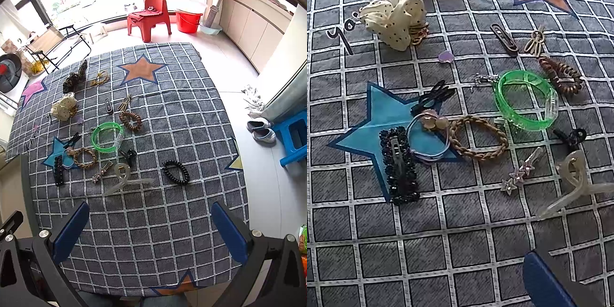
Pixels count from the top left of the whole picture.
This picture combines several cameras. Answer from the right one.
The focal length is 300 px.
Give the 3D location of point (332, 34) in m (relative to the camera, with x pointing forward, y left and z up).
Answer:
(0.343, 0.159, 0.158)

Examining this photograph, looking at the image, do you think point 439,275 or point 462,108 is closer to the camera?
point 439,275

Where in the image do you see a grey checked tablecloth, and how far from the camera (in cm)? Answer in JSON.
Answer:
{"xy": [441, 293], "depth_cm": 26.3}

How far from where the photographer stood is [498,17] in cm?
38.4

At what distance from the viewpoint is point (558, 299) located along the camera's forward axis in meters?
0.084

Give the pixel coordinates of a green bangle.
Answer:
[525,103]

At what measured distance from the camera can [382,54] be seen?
0.340 m

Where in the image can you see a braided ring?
[479, 137]

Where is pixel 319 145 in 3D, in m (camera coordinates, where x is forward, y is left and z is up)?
(0.293, 0.147, 0.009)

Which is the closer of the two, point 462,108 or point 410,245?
point 410,245

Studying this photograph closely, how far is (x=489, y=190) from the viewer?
30.2cm

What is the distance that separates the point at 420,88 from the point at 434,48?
6.3cm

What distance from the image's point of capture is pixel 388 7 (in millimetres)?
318

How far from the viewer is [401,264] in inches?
10.49

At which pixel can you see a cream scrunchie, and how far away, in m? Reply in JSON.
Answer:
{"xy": [395, 18], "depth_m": 0.307}

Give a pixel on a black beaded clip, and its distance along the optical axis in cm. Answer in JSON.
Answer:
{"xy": [400, 164], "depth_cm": 29.4}

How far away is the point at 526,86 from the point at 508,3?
0.140 metres

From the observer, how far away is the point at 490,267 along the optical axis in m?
0.277

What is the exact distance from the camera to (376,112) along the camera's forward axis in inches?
12.38

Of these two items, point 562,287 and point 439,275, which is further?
point 439,275

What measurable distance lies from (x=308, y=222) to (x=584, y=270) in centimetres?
29.1

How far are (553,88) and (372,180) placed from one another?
0.744 ft
